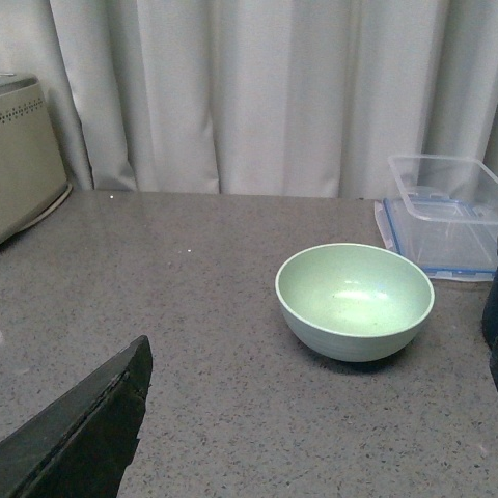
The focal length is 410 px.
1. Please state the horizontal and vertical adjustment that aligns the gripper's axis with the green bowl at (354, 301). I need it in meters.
0.066 metres to the right, then 0.179 metres down.
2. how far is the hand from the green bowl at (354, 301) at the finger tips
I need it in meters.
About 0.322 metres.
